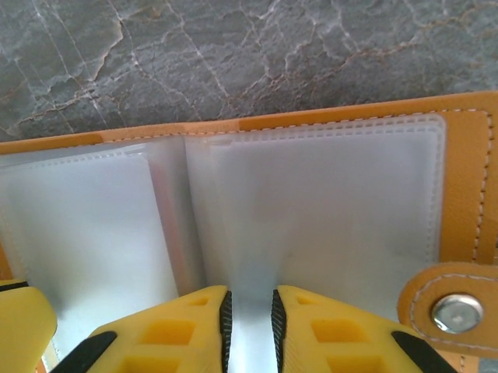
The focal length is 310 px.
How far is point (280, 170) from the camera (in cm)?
8.0
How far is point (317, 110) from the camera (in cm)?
7.5
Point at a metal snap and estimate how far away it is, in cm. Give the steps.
Position in the image: (455, 311)
Endpoints: (436, 324), (480, 302)
Size in pixels = sqrt((480 - 436)**2 + (324 - 302)**2) = 49 px
Real size ~ 1.1 cm
Distance = focal length * real size / size in pixels = 310 * 1.1 / 49 = 7.0 cm
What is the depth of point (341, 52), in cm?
7.4
